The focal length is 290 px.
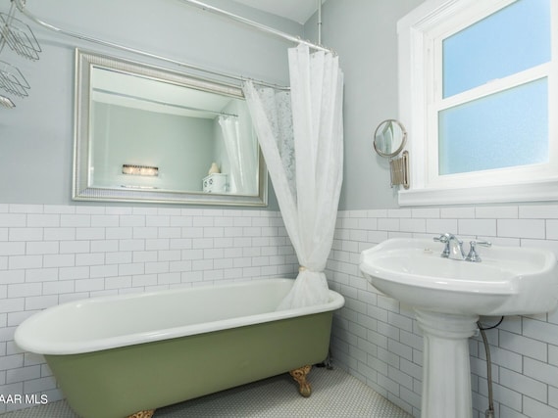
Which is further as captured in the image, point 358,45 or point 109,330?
point 358,45

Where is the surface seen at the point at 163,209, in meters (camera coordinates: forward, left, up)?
(2.02, 0.82, -0.01)

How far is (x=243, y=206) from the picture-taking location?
2.33 m

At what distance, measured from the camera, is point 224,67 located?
226 cm

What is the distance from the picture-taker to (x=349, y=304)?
6.91 ft

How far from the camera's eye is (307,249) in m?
1.96

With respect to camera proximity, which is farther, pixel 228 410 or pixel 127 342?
pixel 228 410

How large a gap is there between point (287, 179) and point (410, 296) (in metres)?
1.22

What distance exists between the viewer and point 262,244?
2391 millimetres

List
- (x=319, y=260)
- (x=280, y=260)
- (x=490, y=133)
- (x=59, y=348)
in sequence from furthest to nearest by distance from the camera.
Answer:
(x=280, y=260) → (x=319, y=260) → (x=490, y=133) → (x=59, y=348)

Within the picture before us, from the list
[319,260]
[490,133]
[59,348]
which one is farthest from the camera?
[319,260]

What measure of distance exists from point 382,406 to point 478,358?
2.15 ft

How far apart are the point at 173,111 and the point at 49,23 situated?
33.3 inches

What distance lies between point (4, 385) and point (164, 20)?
2.50m

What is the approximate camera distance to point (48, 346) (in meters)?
1.13

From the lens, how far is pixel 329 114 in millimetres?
1941

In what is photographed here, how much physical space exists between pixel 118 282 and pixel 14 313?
0.54 meters

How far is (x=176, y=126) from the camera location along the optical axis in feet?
6.90

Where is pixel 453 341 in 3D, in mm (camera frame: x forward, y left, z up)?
(1189, -693, -528)

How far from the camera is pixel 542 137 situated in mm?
1306

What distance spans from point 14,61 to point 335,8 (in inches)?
85.9

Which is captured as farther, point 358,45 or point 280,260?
point 280,260

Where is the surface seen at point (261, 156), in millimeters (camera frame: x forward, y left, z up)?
(2447, 154, 447)
